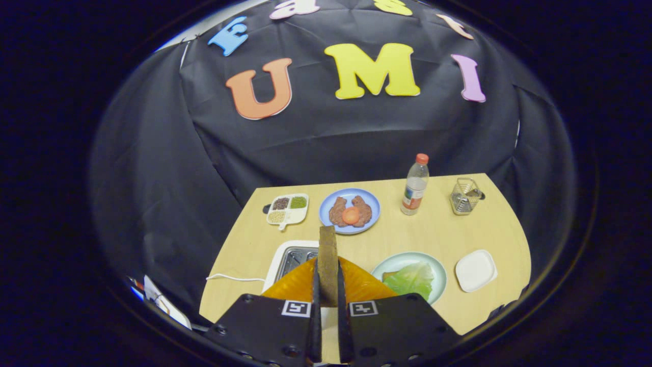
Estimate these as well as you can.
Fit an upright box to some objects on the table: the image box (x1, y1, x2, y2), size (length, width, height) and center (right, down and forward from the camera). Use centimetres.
1. white divided seasoning tray: [266, 193, 309, 231], [17.0, 14.7, 2.6], [-13.9, 11.8, 59.2] cm

